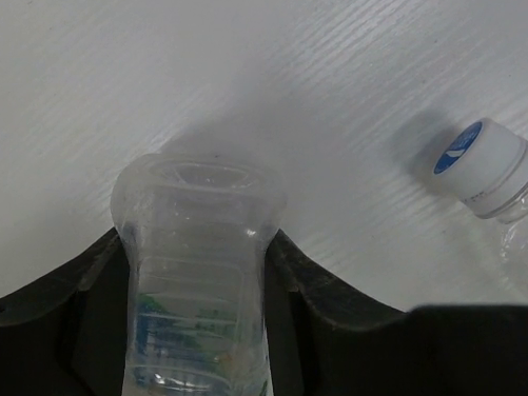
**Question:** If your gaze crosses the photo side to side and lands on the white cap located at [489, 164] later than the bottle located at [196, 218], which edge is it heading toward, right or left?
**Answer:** Right.

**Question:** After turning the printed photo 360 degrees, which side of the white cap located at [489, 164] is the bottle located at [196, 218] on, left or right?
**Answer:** Left.

